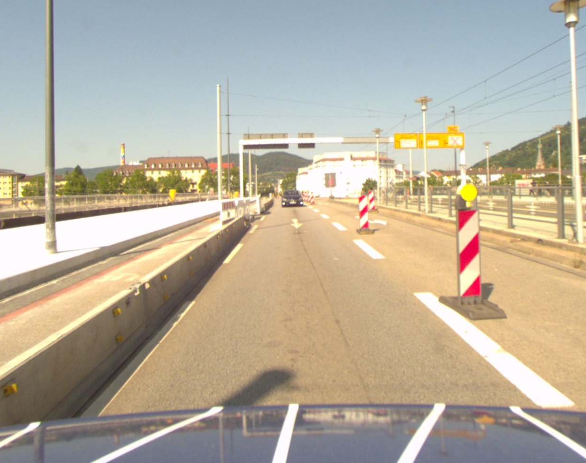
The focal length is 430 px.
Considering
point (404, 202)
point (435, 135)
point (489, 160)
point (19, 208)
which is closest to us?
point (19, 208)

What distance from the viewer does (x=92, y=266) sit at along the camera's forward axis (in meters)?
9.99

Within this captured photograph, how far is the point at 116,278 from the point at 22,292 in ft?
5.00

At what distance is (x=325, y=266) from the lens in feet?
29.2

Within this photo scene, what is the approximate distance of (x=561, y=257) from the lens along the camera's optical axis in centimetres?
813

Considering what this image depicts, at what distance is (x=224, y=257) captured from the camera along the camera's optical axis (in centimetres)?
1034

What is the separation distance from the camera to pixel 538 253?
860 centimetres

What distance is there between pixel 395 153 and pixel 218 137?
93.3ft

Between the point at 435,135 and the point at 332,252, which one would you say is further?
the point at 435,135

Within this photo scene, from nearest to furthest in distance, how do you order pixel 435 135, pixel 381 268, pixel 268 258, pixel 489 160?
pixel 381 268
pixel 268 258
pixel 489 160
pixel 435 135

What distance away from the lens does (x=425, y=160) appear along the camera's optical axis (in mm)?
16466

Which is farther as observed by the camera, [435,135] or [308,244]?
[435,135]

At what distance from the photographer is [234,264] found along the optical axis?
9433 millimetres

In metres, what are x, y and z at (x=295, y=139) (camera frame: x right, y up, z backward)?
(0.16, 11.81, -54.03)

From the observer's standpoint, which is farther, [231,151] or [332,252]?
[231,151]

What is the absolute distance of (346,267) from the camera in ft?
28.7

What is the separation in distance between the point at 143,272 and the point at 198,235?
675cm

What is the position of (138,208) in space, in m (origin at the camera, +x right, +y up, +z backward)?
(-10.91, 1.69, -30.32)

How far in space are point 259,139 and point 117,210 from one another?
30129 mm

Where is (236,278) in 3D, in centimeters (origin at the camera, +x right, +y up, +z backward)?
(-106, -84, -811)

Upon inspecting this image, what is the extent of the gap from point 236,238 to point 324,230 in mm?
3552

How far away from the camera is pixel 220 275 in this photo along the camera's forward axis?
8.39 m

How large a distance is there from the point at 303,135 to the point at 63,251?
4629 cm
